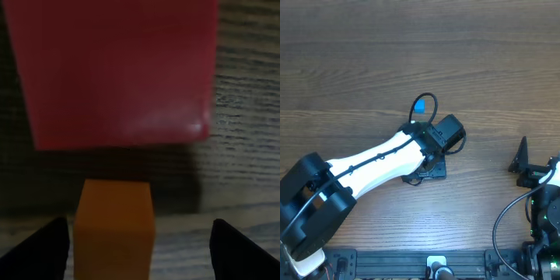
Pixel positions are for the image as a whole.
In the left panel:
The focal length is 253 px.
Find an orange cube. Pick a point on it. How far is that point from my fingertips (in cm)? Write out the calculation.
Where the fingertips would meet: pixel (137, 233), depth: about 9.7 cm
Orange cube: pixel (113, 226), depth: about 7.9 cm
Forward = object depth - fingertip depth = 7.9 - 9.7 = -1.8 cm
Right of the fingertips: about -0.8 cm
Down from the fingertips: about -0.9 cm
Straight-line distance = sqrt(forward^2 + right^2 + down^2) = sqrt((-1.8)^2 + (-0.8)^2 + (-0.9)^2) = 2.2 cm
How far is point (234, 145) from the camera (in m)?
0.096
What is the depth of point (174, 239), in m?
0.114
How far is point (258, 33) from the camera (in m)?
0.081
